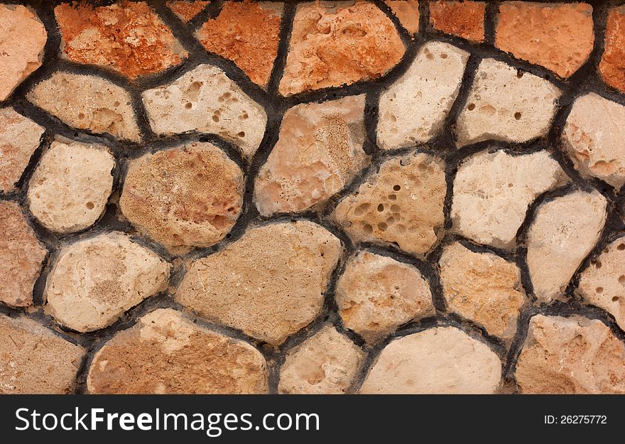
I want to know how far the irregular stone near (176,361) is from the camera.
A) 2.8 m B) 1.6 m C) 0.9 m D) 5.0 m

B) 1.6 m

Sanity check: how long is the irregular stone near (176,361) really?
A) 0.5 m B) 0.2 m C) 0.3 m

C) 0.3 m

